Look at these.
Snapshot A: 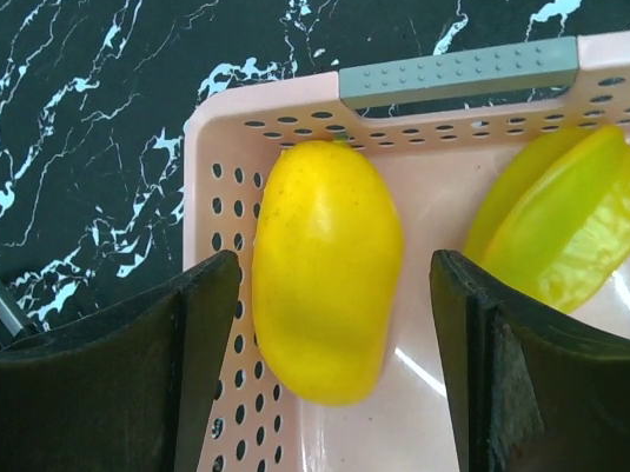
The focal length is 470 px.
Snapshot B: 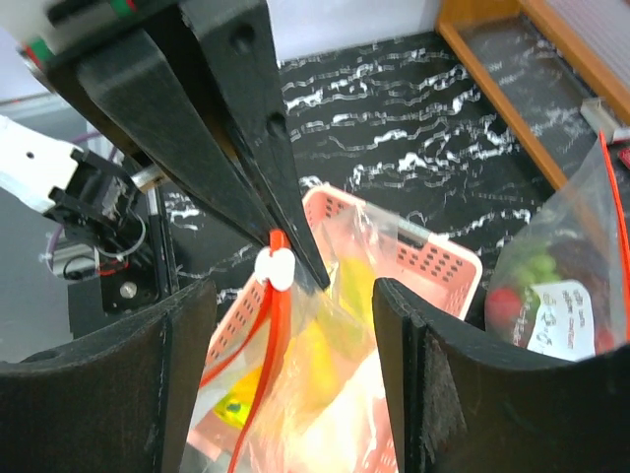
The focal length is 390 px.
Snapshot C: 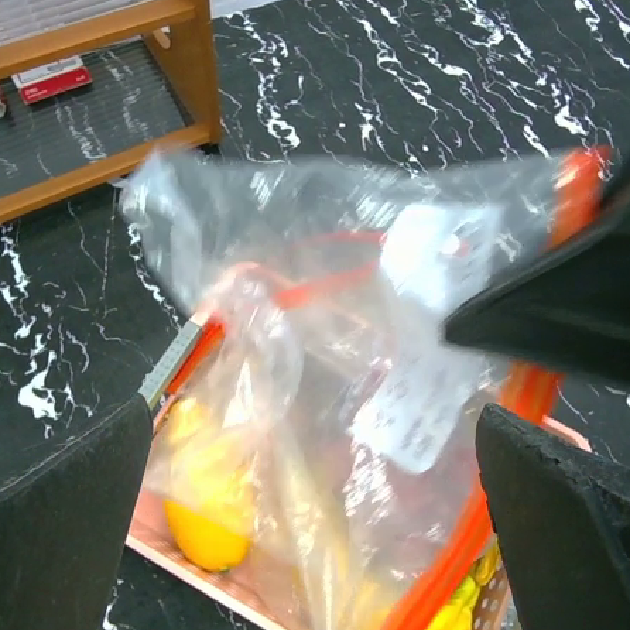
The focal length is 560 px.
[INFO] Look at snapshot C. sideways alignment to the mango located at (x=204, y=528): left: 7 cm
